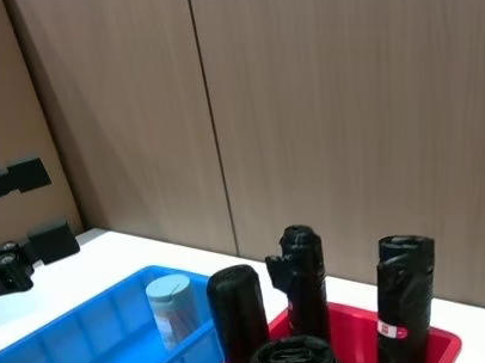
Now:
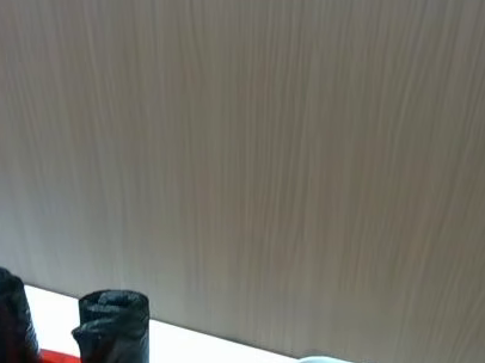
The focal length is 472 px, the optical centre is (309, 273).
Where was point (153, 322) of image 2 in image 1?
hidden
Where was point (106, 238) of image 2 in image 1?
[347, 215]
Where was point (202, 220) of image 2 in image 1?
[441, 187]
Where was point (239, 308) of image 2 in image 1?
[474, 271]
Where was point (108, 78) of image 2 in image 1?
[358, 69]
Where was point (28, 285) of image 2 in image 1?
hidden
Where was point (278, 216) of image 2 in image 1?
out of view
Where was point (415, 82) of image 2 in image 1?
out of view
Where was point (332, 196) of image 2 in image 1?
out of view
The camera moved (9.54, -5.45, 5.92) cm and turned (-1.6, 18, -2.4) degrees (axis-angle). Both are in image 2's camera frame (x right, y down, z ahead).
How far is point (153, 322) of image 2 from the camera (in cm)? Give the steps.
Same point in image 1: hidden, so can't triangulate
Estimated depth ≈ 58.3 cm
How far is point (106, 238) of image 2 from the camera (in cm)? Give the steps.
Same point in image 1: (347, 215)
Lens distortion: small
Without the rotation = (347, 215) rotated by (1.6, -18, 2.4) degrees = (199, 198)
Parallax in x = 199 - 106 = 93 px
Pixels from centre = 199 - 309 = -110 px
Depth = (focal length · move right - pixels from centre · move ahead) / parallax = (472 · 9.54 - (-110) · 5.92) / 93 = (4502.88 - (-651.2)) / 93 = 5154.08 / 93 = 55.4 cm
